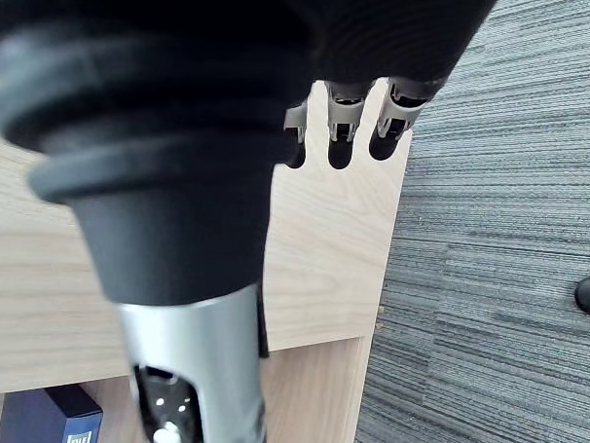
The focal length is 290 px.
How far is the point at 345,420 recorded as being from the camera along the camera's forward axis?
22.04 inches

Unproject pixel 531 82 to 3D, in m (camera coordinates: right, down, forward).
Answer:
(0.441, -0.260, 0.560)

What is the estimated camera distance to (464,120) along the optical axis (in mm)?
615

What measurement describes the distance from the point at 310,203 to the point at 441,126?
16.97 inches

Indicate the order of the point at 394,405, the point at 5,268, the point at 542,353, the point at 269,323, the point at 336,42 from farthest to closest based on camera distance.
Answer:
the point at 394,405, the point at 542,353, the point at 269,323, the point at 5,268, the point at 336,42

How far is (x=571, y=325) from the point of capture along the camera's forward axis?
17.76 inches

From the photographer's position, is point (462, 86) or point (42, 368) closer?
point (42, 368)

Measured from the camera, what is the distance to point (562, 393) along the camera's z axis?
0.44 metres

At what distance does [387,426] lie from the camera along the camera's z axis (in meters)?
0.56

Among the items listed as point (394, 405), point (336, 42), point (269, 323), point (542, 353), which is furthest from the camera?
point (394, 405)

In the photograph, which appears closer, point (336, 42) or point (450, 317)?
point (336, 42)

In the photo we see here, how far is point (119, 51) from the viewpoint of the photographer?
42 millimetres

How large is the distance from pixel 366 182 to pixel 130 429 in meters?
0.48

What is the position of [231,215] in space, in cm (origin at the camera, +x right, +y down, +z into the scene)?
(-1.1, -0.1, 5.3)

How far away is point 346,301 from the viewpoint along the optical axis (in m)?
0.48

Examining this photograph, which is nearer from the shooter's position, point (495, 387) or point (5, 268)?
point (5, 268)

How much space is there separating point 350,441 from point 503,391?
304 millimetres

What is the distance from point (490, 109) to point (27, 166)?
71.1cm

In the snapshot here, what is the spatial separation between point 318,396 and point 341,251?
0.35 metres

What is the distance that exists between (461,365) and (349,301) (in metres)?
0.25

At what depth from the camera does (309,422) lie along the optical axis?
1.953 ft

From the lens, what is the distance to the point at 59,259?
17.5cm

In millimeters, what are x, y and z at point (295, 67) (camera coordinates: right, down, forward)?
(0, -28, 55)
